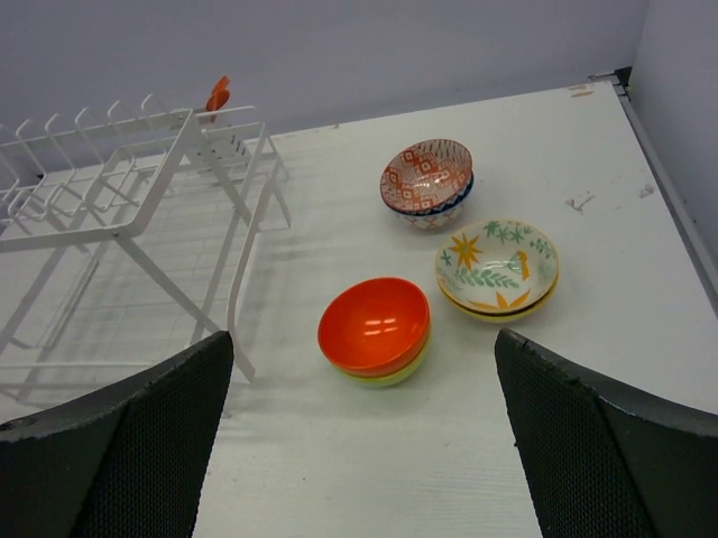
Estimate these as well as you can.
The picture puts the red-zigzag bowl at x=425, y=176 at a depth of 59.1 centimeters.
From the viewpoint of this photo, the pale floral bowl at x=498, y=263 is 49.6 centimeters away.
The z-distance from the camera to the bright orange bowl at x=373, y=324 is 46.1 centimeters.
